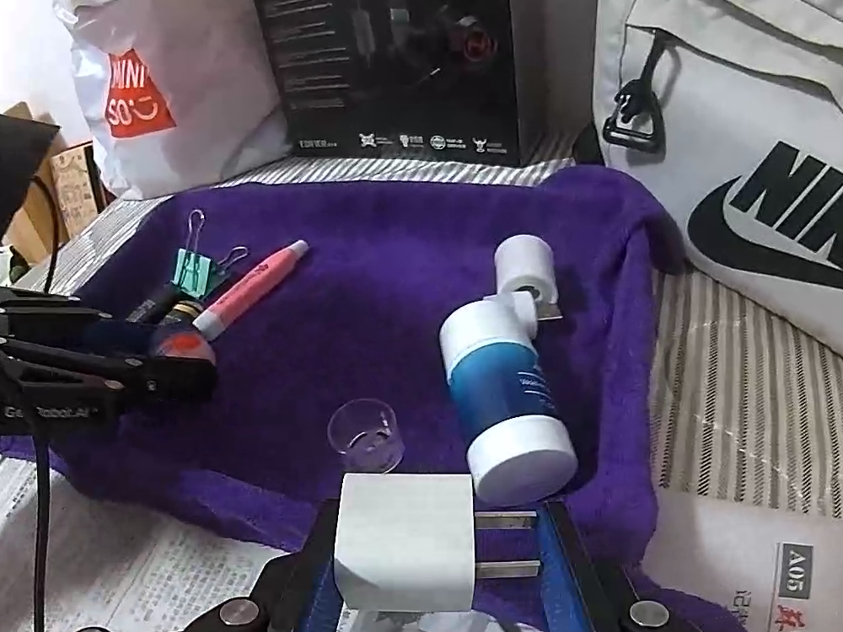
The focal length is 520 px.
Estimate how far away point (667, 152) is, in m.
0.229
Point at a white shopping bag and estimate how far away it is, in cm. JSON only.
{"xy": [155, 55], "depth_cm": 29.3}
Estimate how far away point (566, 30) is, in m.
0.343
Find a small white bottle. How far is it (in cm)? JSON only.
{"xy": [522, 265], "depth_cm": 23.4}
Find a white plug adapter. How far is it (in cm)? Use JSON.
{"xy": [405, 542], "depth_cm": 10.1}
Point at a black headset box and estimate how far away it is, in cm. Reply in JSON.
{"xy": [389, 21], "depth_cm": 30.6}
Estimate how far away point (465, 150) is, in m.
0.374
